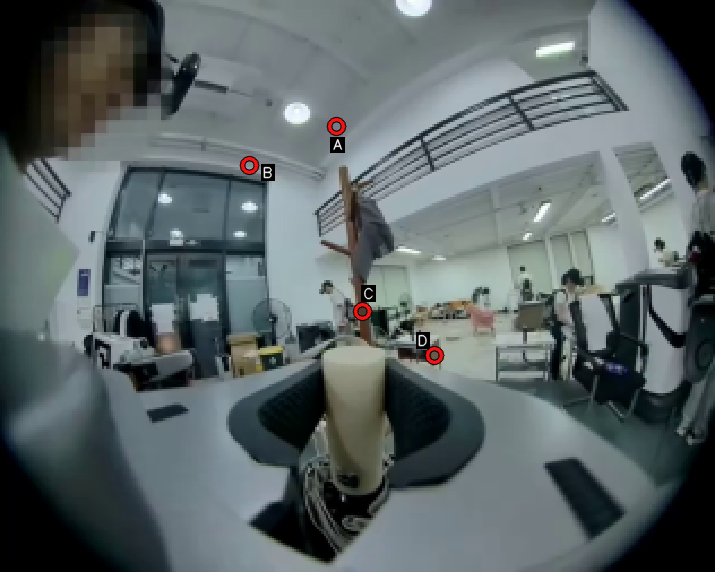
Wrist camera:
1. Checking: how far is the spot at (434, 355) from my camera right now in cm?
218
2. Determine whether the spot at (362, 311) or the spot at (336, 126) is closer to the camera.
spot at (362, 311)
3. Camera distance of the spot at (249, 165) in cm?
310
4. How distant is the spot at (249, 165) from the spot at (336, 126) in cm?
220
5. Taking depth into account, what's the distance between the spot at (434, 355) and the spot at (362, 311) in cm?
226
